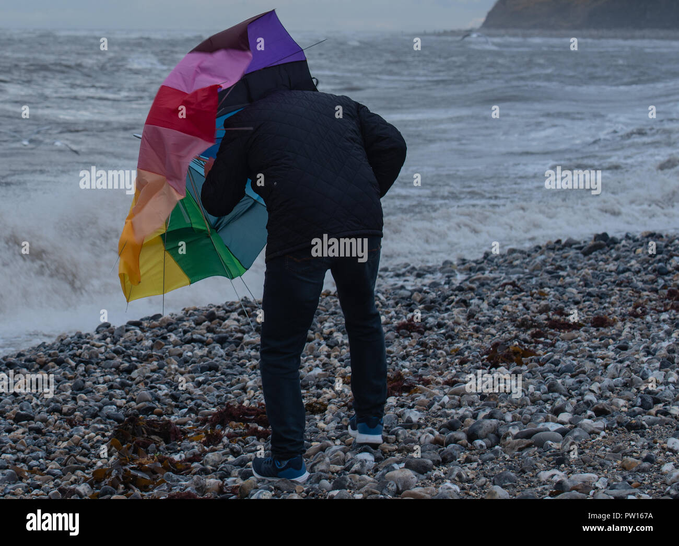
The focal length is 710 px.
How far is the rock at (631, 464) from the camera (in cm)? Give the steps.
Edges: (620, 463), (639, 463)
Real size: about 10.2 cm
Size in pixels = 639 - 620 = 19 px
Distance = focal length * real size / size in pixels = 710 * 10.2 / 19 = 381.2 cm
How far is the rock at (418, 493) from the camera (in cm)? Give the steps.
Edges: (401, 494), (435, 493)
Real size: about 17.5 cm
Size in pixels = sqrt((435 - 401)^2 + (494 - 493)^2) = 34 px
Distance = focal length * real size / size in pixels = 710 * 17.5 / 34 = 365.4 cm
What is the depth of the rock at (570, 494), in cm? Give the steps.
Edges: (554, 497), (586, 497)
Real size: about 15.4 cm
Size in pixels = 586 - 554 = 32 px
Distance = focal length * real size / size in pixels = 710 * 15.4 / 32 = 341.7 cm
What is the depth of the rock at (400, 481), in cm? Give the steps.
Edges: (388, 481), (413, 472)
Real size: about 14.1 cm
Size in pixels = sqrt((413 - 388)^2 + (481 - 472)^2) = 27 px
Distance = focal length * real size / size in pixels = 710 * 14.1 / 27 = 370.8 cm
